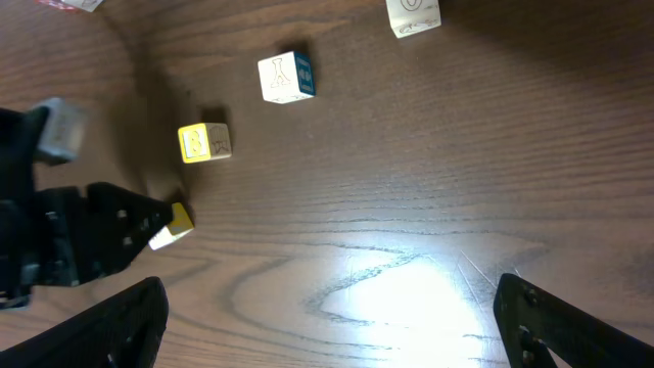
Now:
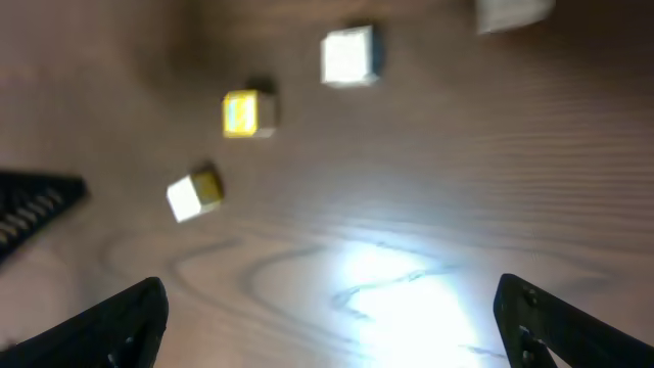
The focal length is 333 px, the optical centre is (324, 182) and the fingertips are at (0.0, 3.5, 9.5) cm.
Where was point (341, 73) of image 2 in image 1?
[278, 89]
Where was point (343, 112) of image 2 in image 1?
[290, 126]
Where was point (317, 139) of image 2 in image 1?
[270, 154]
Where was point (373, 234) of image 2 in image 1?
[334, 236]
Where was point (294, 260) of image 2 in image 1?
[266, 272]
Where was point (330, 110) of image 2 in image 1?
[278, 126]
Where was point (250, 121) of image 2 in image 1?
[204, 145]
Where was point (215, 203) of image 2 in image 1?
[187, 231]
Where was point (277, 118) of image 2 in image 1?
[232, 139]
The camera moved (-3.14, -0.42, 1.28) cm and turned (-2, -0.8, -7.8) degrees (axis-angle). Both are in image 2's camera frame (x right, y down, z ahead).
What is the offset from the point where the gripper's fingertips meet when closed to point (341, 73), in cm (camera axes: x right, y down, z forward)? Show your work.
Match in image 1: (278, 89)
Lens distortion: small
Corrected for the turn = (278, 89) rotated by (2, 0.8, 7.8) degrees = (296, 71)
Shift in x = 296 - 341 = -45 px
Pixels from centre = 296 - 324 = -28 px
Depth = (focal length * move right - pixels from centre * move ahead) / shift = (333 * (-3.14) - (-28) * 1.28) / (-45) = (-1045.62 - (-35.84)) / (-45) = -1009.78 / (-45) = 22.4 cm
Right of the camera = (x - centre x) * depth / focal length = (341 - 324) * 22.4 / 333 = 1.1 cm
Down from the camera = (y - centre y) * depth / focal length = (73 - 182) * 22.4 / 333 = -7.3 cm
From the fingertips = (right, down, depth) - fingertips = (1.1, -7.3, 22.4) - (0.0, 3.5, 9.5) = (1.1, -10.8, 12.9) cm
Would closing now pinch that exact spot? no
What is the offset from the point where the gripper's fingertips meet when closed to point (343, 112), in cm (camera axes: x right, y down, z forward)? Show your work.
Match in image 1: (290, 126)
Lens distortion: small
Corrected for the turn = (290, 126) rotated by (2, 0.8, 7.8) degrees = (303, 110)
Shift in x = 303 - 343 = -40 px
Pixels from centre = 303 - 324 = -21 px
Depth = (focal length * move right - pixels from centre * move ahead) / shift = (333 * (-3.14) - (-21) * 1.28) / (-40) = (-1045.62 - (-26.88)) / (-40) = -1018.74 / (-40) = 25.5 cm
Right of the camera = (x - centre x) * depth / focal length = (343 - 324) * 25.5 / 333 = 1.5 cm
Down from the camera = (y - centre y) * depth / focal length = (112 - 182) * 25.5 / 333 = -5.4 cm
From the fingertips = (right, down, depth) - fingertips = (1.5, -5.4, 25.5) - (0.0, 3.5, 9.5) = (1.5, -8.9, 16.0) cm
Would closing now pinch that exact spot? no
